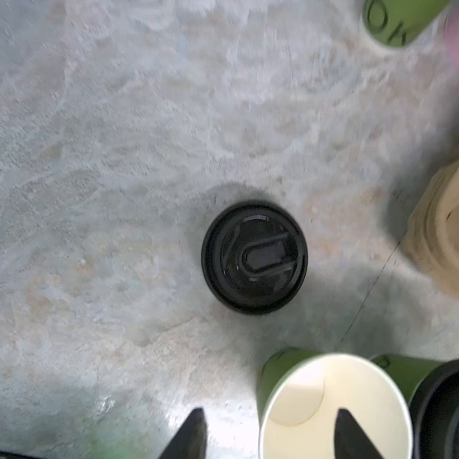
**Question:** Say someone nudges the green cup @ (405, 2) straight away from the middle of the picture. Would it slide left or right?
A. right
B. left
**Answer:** A.

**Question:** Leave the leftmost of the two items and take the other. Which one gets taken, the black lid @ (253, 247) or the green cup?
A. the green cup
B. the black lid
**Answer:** A.

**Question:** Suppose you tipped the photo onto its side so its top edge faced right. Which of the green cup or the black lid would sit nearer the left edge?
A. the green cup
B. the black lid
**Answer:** B.

